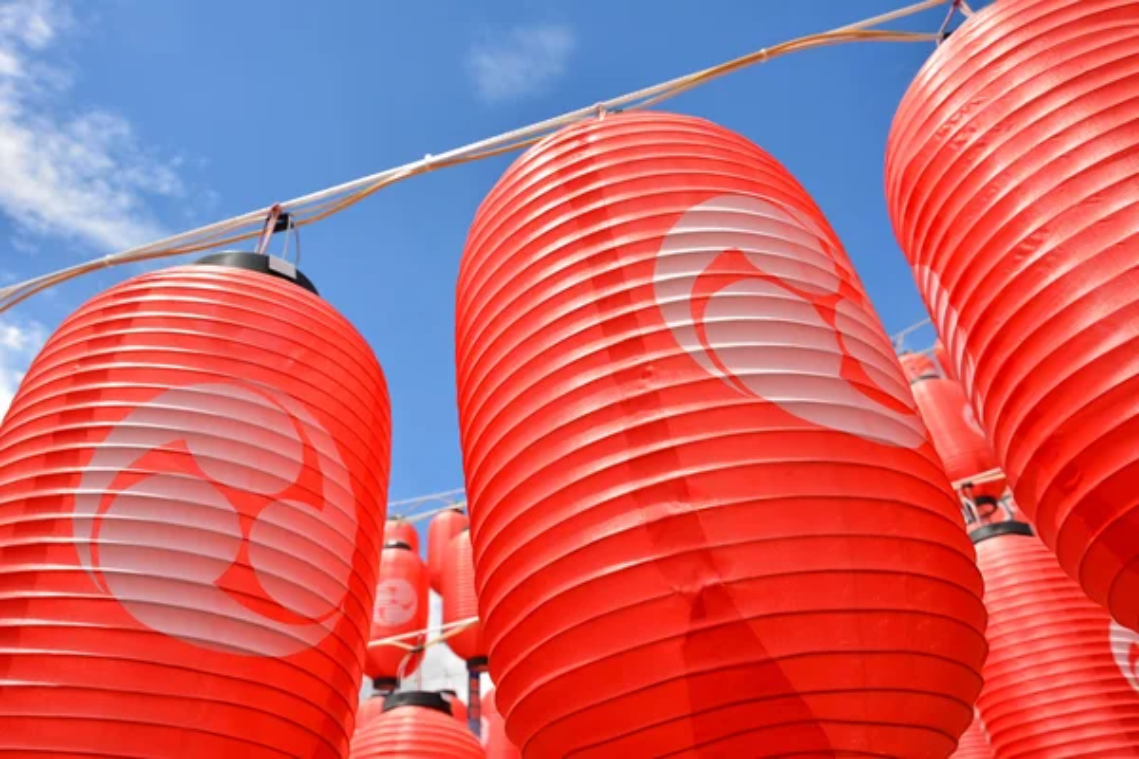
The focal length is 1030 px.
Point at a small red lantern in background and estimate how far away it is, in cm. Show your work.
Location: (464, 610)
Edges: (456, 536), (477, 733)
Span in the image = √((477 − 456)² + (733 − 536)²) = 198 px
Actual span ≈ 44.3 cm
Distance from the camera = focal length × actual span / span in the image = 1030 × 44.3 / 198 = 230.4 cm
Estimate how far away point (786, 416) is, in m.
0.753
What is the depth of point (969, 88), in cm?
91.1
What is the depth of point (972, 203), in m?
0.875
